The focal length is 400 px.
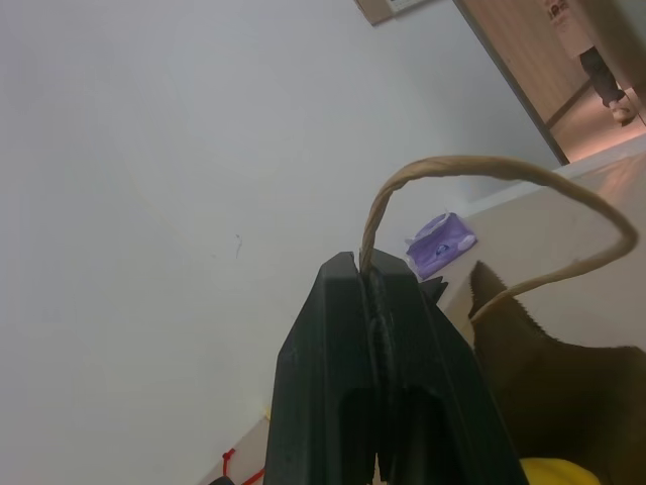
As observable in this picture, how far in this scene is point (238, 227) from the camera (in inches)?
29.07

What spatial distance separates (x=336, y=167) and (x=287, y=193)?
12.9 centimetres

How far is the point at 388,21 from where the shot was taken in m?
1.003

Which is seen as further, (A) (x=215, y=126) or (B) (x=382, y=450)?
(A) (x=215, y=126)

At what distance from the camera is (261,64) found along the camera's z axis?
82.7 centimetres

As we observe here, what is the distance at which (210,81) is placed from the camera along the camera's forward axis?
2.577 ft

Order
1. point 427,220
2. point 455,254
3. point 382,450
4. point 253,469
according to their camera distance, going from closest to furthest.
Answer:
point 382,450 → point 253,469 → point 455,254 → point 427,220

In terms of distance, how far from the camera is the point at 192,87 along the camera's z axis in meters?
0.774

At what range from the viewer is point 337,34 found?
918mm

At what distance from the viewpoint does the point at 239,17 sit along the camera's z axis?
82.9 centimetres

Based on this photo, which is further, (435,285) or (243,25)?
(243,25)

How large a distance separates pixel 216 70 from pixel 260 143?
0.175 m

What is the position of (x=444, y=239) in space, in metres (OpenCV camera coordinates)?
(0.222, -0.002, 0.738)

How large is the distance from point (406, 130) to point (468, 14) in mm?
511

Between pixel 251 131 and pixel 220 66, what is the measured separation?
0.151 m

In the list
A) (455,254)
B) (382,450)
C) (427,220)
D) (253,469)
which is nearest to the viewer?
(382,450)

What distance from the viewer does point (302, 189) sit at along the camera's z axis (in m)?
0.803

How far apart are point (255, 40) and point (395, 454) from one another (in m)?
0.908

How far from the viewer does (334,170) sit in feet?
2.752

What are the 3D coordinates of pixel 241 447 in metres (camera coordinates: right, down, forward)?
(-0.131, 0.323, 0.613)

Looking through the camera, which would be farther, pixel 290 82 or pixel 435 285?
pixel 290 82

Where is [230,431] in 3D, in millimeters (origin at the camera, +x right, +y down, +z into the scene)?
(-155, 312, 639)
